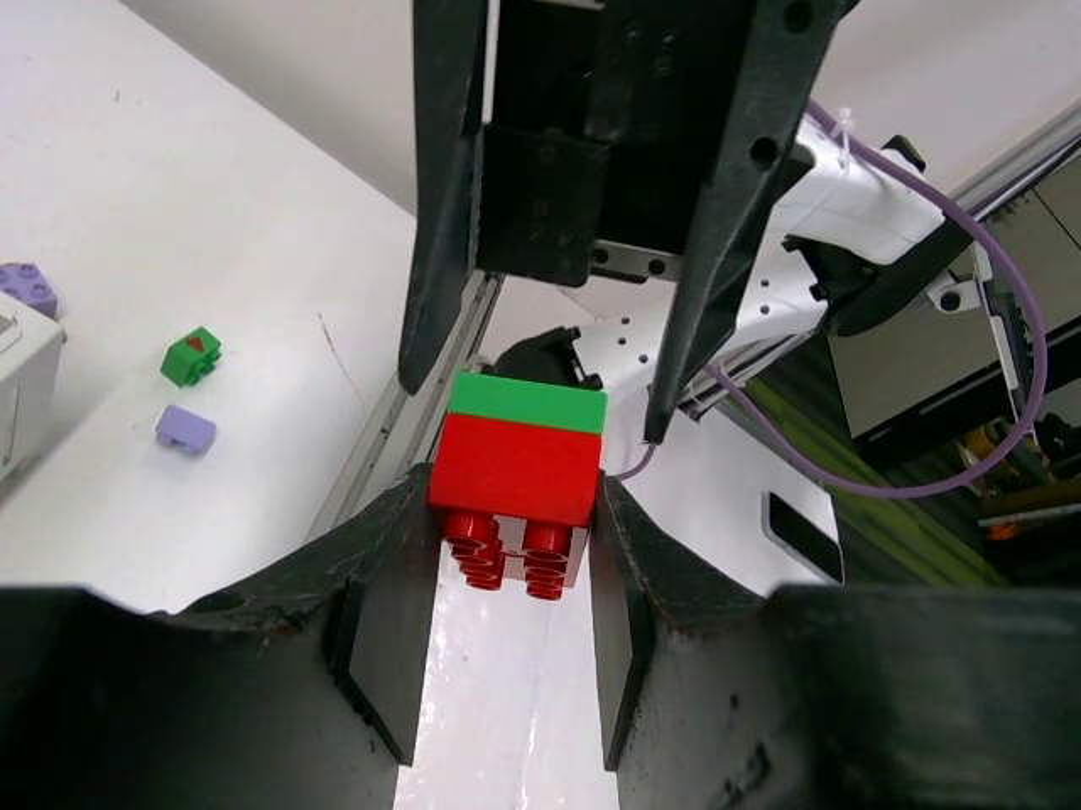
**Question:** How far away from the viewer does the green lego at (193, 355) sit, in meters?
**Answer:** 0.464m.

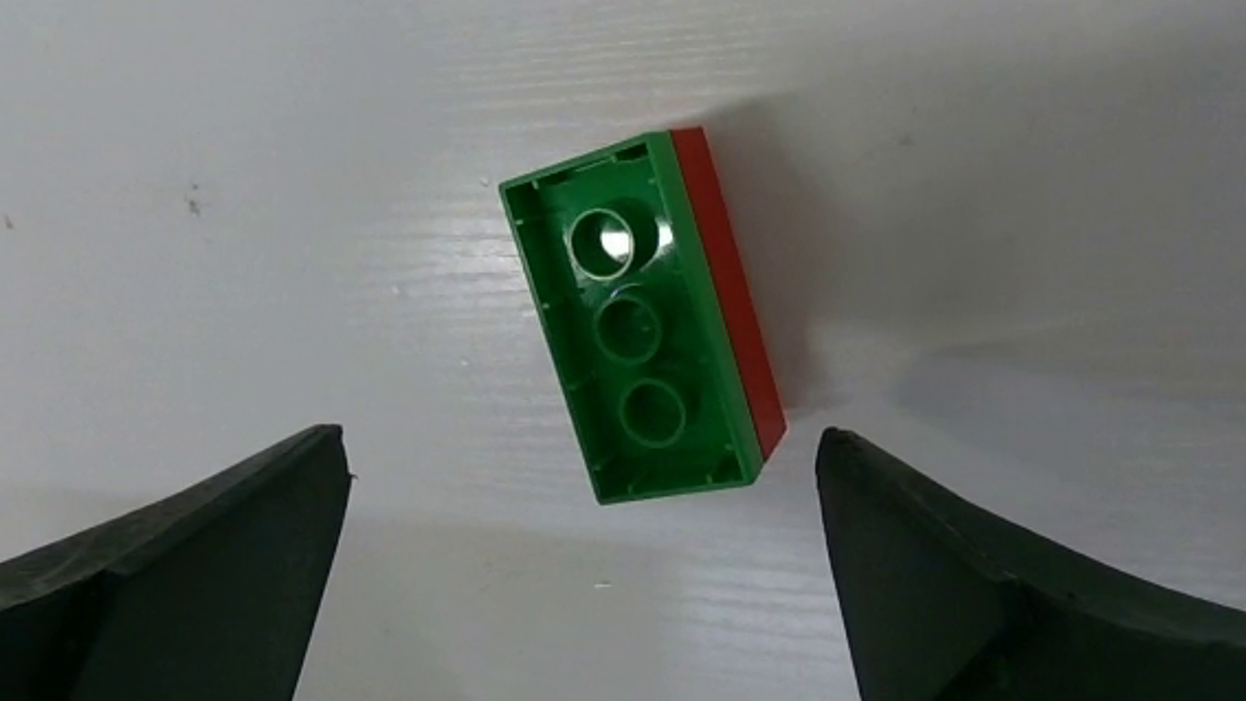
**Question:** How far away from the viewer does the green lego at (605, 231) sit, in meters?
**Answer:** 0.153m.

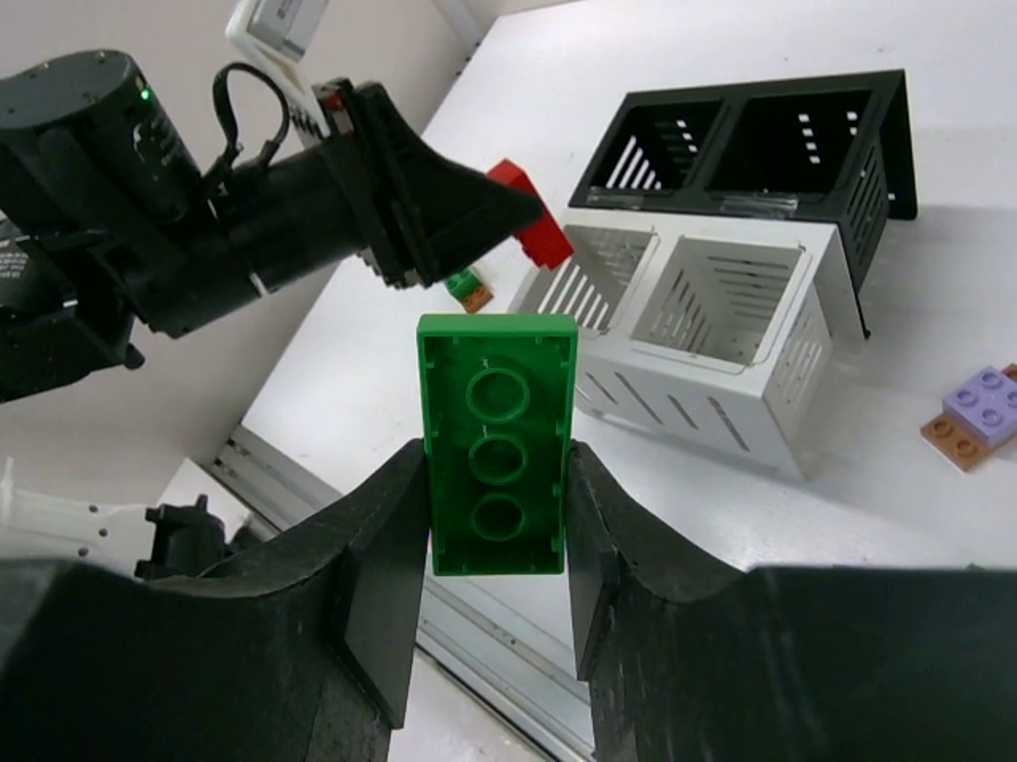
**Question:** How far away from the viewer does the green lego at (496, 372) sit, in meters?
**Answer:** 0.125m.

